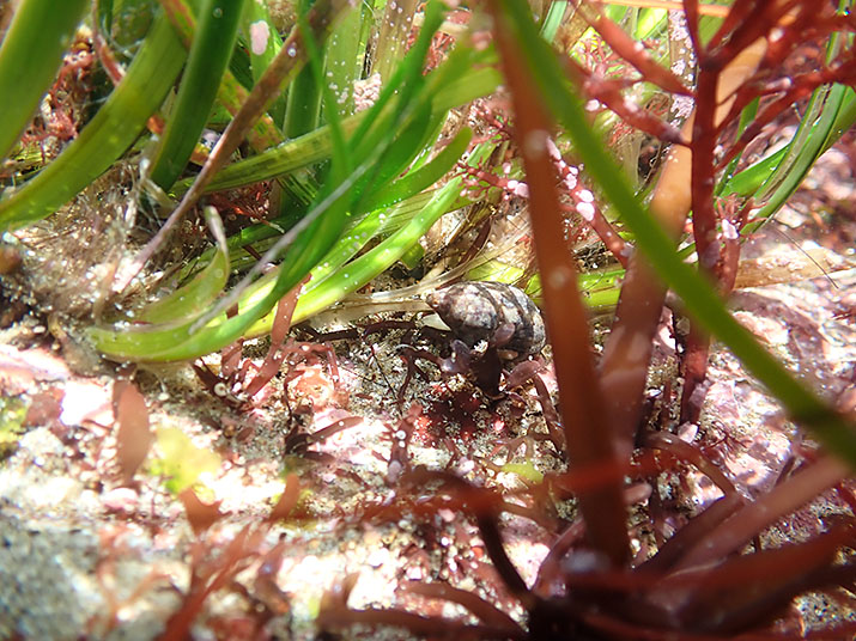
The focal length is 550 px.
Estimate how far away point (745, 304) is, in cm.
9.7
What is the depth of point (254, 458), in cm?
5.6
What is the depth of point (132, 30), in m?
0.056
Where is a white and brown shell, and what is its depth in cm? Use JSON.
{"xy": [490, 315], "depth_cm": 7.5}
